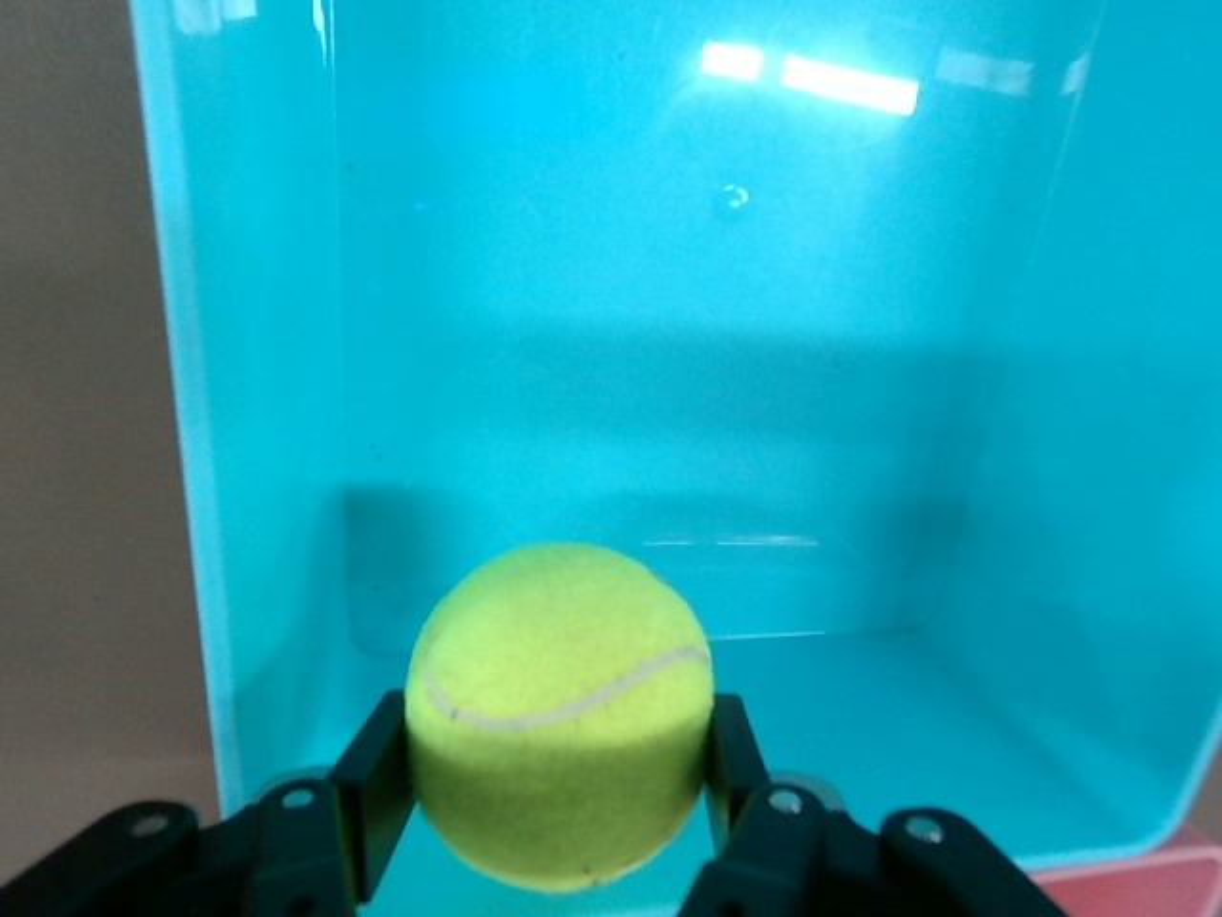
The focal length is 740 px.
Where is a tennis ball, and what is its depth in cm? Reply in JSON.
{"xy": [562, 669], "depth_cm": 13.3}
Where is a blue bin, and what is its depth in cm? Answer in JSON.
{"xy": [812, 306], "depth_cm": 24.8}
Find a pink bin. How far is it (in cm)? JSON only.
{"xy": [1173, 879], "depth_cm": 24.1}
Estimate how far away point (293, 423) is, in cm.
16.5
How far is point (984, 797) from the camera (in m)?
0.228
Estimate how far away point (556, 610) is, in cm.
14.2
